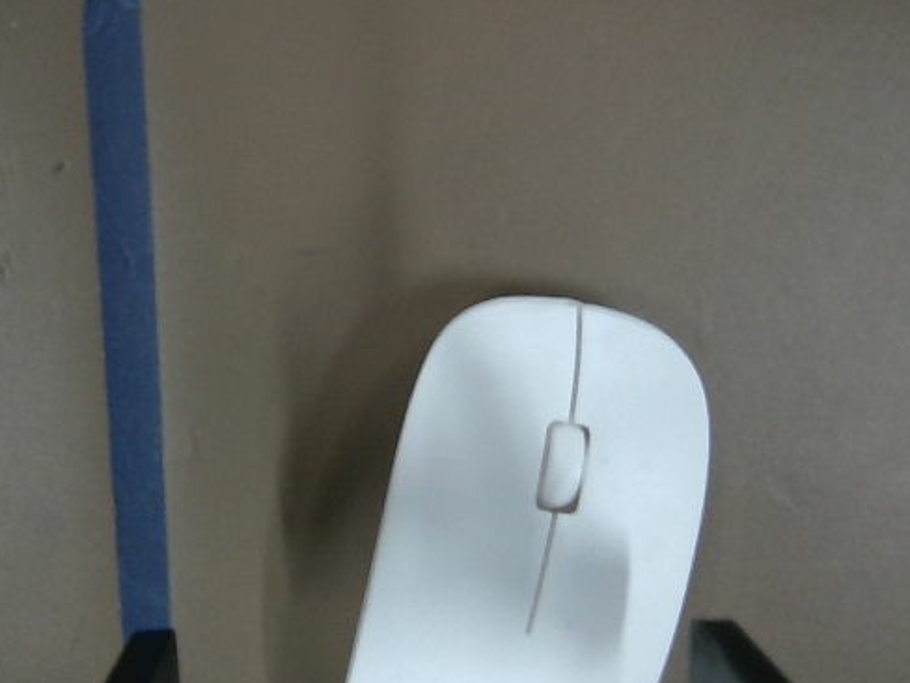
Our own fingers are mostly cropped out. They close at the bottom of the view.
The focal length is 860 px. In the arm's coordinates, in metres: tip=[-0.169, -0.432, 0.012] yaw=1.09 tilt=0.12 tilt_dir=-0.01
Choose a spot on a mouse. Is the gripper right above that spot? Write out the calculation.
Mouse: pixel (536, 557)
Going straight down, the gripper lands at: (428, 646)
Error right in the image ≈ 0.020 m
Error up in the image ≈ 0.018 m
Image right, in the arm's axes = (cos(yaw), sin(yaw)) = (cos(1.09), sin(1.09)) = (0.462, 0.887)
Image up, in the arm's axes = (-sin(yaw), cos(yaw)) = (-0.887, 0.462)
Move = error right × image right + error up × image up = 0.020 × (0.462, 0.887) + 0.018 × (-0.887, 0.462) = (-0.007, 0.026) m
Target = tip + move = (-0.169, -0.432) + (-0.007, 0.026) = (-0.176, -0.406) m
Length of the move = √((-0.007)² + 0.026²) = 0.027 m
Lined up (within 0.02 m)? 0.027 ≥ 0.02, so no
